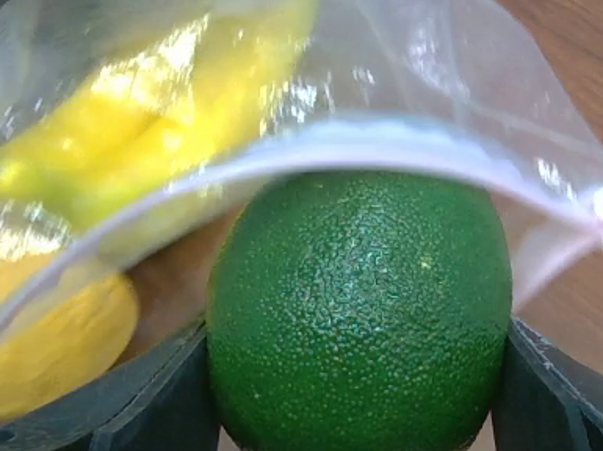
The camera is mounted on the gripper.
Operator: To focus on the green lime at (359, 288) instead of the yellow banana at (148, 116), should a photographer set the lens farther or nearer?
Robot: nearer
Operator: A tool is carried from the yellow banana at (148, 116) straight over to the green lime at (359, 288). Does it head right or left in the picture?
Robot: right
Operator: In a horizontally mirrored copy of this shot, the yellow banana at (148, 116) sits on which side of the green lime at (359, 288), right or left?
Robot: right
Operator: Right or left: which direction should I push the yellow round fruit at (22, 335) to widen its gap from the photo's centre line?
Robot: left
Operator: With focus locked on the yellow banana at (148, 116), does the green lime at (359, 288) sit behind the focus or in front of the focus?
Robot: in front of the focus
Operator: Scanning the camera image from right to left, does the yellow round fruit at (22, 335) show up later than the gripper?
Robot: yes
